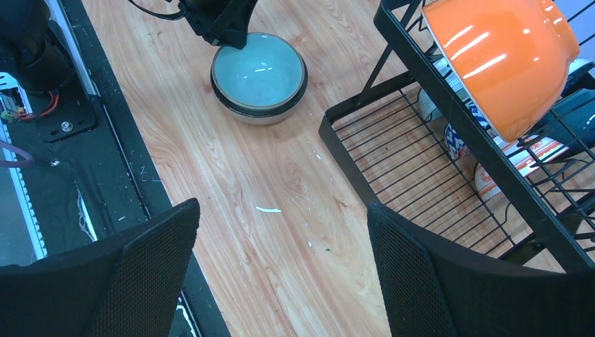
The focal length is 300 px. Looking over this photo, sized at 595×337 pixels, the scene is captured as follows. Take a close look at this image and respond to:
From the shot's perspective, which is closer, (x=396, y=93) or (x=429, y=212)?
(x=429, y=212)

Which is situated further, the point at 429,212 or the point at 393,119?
the point at 393,119

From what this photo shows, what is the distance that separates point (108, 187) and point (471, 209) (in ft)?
1.673

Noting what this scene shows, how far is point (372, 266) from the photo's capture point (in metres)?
0.401

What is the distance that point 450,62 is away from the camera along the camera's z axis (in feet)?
0.622

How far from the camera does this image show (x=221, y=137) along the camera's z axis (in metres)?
0.438

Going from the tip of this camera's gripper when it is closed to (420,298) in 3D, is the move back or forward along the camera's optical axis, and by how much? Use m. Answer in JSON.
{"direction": "back", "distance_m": 0.063}

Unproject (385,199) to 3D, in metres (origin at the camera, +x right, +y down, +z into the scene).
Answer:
(0.130, 0.046, 0.433)

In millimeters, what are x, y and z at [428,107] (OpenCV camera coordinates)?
(189, -83, 426)

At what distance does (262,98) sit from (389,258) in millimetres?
337

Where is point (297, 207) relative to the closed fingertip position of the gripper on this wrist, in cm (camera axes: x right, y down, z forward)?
(1.0, 3.7, 26.8)

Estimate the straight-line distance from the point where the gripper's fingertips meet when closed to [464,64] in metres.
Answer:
0.144

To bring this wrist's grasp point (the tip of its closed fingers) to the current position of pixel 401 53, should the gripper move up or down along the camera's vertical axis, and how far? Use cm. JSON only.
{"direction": "up", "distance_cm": 10.6}

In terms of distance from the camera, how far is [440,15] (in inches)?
7.96

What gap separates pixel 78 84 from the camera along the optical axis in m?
0.430

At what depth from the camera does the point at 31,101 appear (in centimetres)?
41.5

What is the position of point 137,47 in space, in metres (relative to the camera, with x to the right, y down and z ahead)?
(-0.249, -0.188, 0.473)

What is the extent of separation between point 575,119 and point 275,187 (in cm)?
40.4

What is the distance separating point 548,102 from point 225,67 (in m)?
0.348

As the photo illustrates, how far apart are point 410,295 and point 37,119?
1.676 feet

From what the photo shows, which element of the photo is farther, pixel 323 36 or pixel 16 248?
pixel 323 36

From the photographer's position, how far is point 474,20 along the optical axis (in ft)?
0.625

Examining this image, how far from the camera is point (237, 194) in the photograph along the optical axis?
0.414 m

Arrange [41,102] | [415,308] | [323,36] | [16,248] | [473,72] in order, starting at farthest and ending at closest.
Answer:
[323,36], [41,102], [16,248], [473,72], [415,308]

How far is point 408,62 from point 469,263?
192mm

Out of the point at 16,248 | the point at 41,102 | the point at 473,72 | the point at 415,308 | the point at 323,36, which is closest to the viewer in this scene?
the point at 415,308

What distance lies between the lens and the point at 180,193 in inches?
16.01
